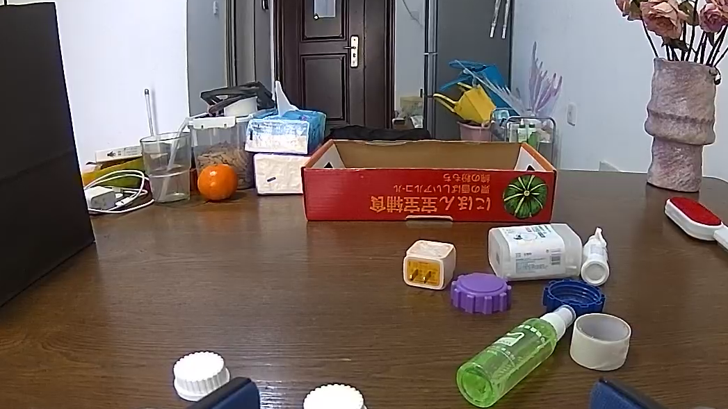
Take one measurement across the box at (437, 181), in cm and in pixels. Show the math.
Physical span ≈ 32.6 cm
Edge pixels: (302, 179), (554, 184)
Span in pixels = √((554 − 302)² + (184 − 179)²) = 252 px
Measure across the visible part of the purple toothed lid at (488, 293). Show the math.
Physical span ≈ 5.2 cm
Edge pixels: (450, 292), (509, 294)
Span in pixels = √((509 − 450)² + (294 − 292)²) = 59 px
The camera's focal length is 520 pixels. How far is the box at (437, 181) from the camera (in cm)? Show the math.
Distance = focal length × physical span ÷ span in pixels = 520 × 32.6 ÷ 252 = 67.3 cm
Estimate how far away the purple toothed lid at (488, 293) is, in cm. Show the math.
Distance = focal length × physical span ÷ span in pixels = 520 × 5.2 ÷ 59 = 45.8 cm
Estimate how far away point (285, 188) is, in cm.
79.3
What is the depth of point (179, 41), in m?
2.607
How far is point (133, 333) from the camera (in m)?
0.398
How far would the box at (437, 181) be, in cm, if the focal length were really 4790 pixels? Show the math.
Distance = focal length × physical span ÷ span in pixels = 4790 × 32.6 ÷ 252 = 619.7 cm
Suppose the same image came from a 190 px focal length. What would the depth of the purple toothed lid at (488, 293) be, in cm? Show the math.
Distance = focal length × physical span ÷ span in pixels = 190 × 5.2 ÷ 59 = 16.7 cm
